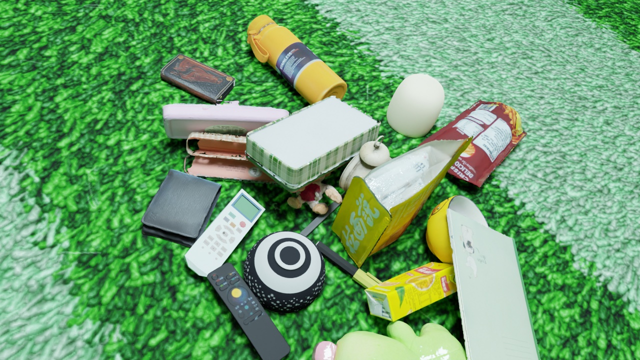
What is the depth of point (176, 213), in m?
0.69
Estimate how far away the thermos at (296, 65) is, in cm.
89.3
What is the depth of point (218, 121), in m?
0.74
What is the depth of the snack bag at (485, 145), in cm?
88.3
